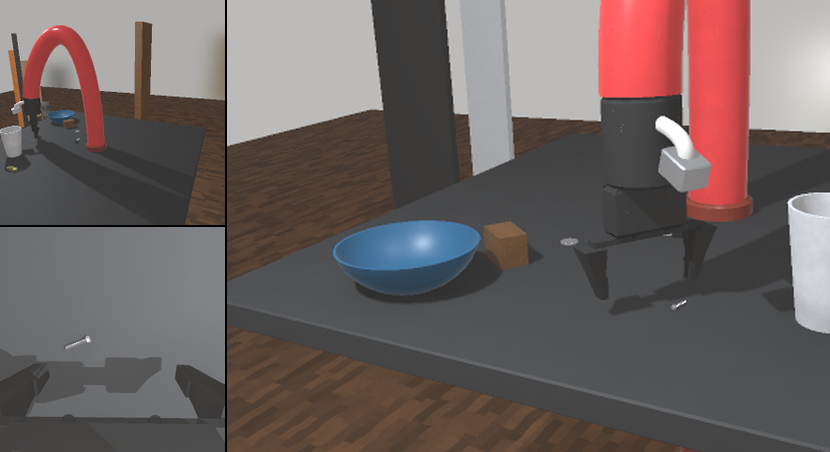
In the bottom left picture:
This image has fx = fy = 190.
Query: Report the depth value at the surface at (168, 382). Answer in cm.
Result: approximately 15.6 cm
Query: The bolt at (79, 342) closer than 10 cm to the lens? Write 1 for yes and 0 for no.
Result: 0
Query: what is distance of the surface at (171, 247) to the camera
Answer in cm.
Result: approximately 12.6 cm
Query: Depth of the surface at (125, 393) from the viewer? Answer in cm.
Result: approximately 16.0 cm
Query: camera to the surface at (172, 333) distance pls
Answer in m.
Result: approximately 0.143 m
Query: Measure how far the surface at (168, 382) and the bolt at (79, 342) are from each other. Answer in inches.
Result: approximately 3.1 in
